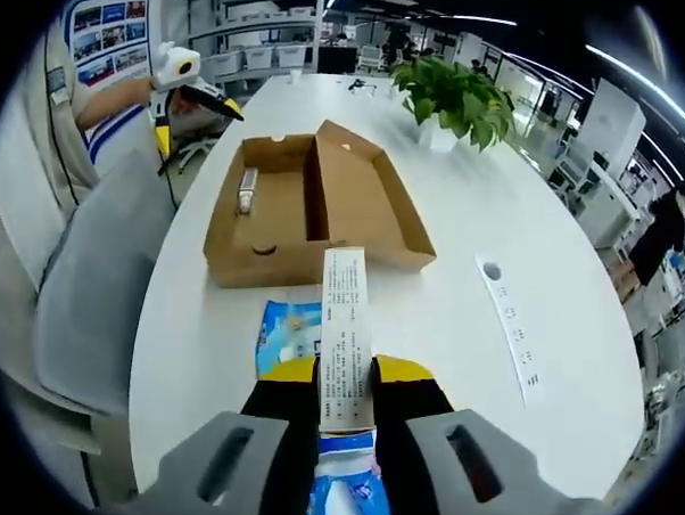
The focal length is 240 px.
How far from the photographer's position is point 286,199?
0.436 metres

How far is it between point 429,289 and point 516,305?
174 millimetres

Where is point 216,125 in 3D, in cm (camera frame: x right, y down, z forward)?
(-130.3, -134.2, 195.1)

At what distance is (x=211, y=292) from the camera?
310 mm

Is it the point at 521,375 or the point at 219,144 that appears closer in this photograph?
the point at 521,375

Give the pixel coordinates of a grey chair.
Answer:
[101, 267]

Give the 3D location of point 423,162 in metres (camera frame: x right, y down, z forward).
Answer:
(0.217, -0.254, 0.581)

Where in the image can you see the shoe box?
(313,204)

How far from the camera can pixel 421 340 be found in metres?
0.294

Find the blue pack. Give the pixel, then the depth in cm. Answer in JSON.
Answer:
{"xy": [287, 332], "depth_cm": 25.2}

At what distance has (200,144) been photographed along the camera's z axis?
1.804 meters

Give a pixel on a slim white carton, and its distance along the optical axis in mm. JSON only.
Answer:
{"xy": [346, 325], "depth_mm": 132}

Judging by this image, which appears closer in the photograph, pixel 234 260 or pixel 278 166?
pixel 234 260

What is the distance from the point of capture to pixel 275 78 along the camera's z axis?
1.216m

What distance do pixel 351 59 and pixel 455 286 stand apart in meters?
2.924

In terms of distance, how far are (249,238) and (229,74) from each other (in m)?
2.352

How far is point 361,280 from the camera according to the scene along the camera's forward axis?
0.497 ft

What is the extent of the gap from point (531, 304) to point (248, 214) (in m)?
0.547

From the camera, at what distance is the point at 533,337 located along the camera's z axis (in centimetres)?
29.4

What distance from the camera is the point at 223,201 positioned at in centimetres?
32.4

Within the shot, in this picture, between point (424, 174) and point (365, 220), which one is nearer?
point (365, 220)
